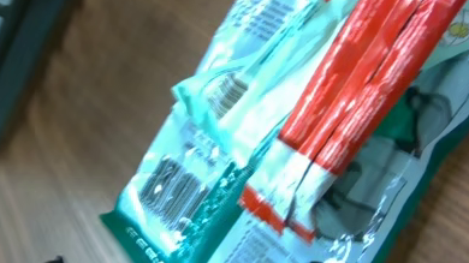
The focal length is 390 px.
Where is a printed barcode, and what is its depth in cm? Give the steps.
Location: (173, 192)
Endpoints: (156, 215), (190, 173)
Size in pixels = sqrt((190 - 156)^2 + (215 - 173)^2) = 54 px
Physical size ≈ 3.1 cm
Distance = focal length * physical size / size in pixels = 390 * 3.1 / 54 = 22.4 cm
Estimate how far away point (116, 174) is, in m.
0.264
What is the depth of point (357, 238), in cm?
15.0
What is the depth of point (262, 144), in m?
0.157
